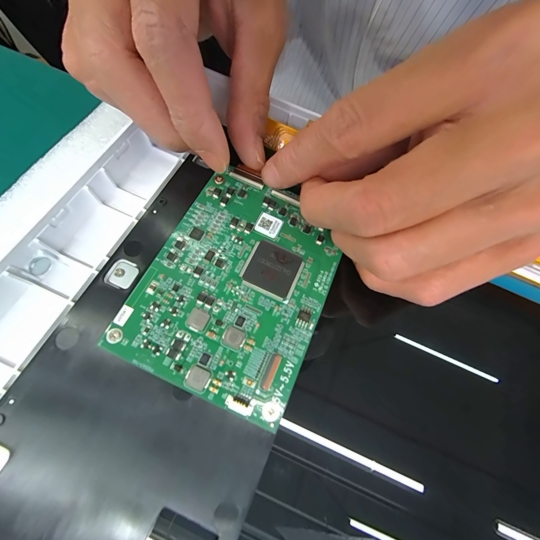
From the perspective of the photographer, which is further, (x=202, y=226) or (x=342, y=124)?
(x=202, y=226)

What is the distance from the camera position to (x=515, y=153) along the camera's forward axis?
6.5 centimetres

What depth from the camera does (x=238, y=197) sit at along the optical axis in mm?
121

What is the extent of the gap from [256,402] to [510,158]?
0.337 feet

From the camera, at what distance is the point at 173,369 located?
0.303ft

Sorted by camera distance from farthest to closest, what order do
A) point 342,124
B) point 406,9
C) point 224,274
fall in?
point 406,9 → point 224,274 → point 342,124

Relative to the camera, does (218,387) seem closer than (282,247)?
Yes

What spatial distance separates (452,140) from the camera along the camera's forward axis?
7.0 cm

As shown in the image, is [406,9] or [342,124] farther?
[406,9]

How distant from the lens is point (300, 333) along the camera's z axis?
4.04 inches

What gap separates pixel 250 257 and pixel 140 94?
71 mm

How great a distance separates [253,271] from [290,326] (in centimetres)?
2.6

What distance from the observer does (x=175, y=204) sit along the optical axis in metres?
0.121

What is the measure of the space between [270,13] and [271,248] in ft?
0.319

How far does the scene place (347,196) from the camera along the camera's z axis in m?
0.081

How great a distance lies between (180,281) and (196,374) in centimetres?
3.6

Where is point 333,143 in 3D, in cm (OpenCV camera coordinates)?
(2.2, -4.3, 8.9)

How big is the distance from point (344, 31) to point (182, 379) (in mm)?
247

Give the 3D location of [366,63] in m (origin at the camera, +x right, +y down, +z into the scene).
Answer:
(0.076, -0.164, 0.208)

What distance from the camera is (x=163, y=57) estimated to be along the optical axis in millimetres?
81

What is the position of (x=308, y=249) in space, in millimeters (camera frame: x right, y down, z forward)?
(17, -9, 116)

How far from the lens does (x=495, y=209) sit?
0.074 metres

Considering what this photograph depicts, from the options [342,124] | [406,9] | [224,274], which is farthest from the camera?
[406,9]
